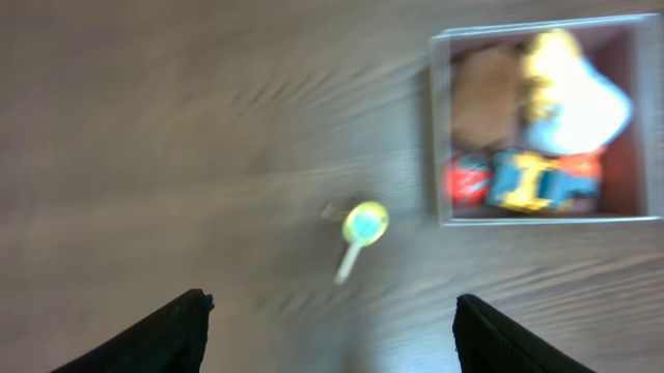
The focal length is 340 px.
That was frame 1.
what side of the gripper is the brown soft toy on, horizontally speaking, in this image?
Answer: right
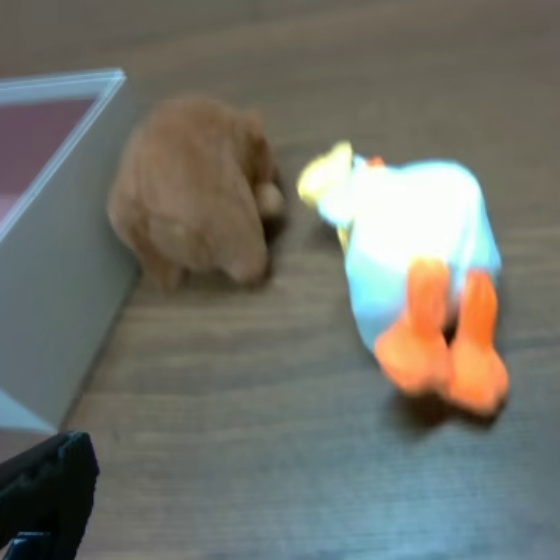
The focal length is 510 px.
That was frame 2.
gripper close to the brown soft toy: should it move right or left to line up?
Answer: left
